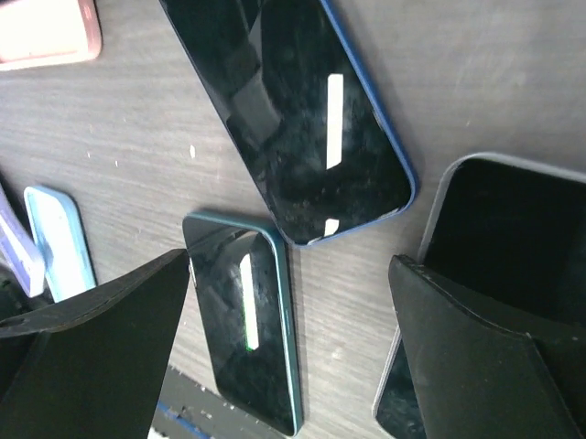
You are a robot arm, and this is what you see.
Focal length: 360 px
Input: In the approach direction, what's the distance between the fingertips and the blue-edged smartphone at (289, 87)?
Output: about 5.1 centimeters
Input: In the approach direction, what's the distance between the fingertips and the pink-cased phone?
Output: about 16.6 centimeters
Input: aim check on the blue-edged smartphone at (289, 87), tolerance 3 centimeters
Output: no
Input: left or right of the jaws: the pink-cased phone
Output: left
